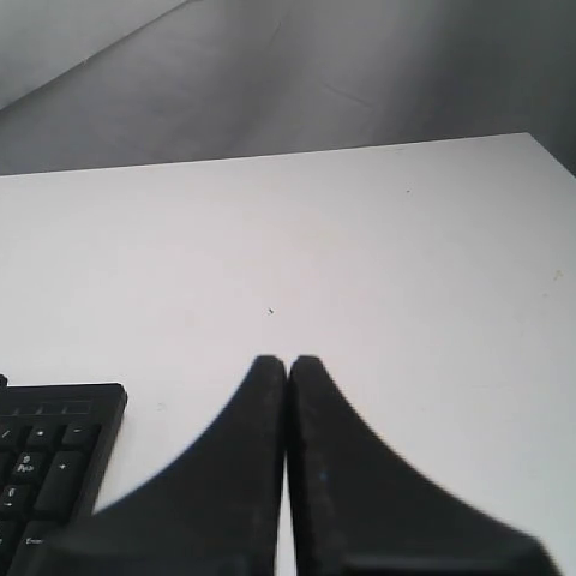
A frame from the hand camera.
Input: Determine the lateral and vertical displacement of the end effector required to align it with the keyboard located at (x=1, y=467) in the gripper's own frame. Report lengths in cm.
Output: Go 13.8 centimetres left and 12.4 centimetres down.
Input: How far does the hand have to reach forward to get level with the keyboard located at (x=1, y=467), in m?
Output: 0.143 metres or so.
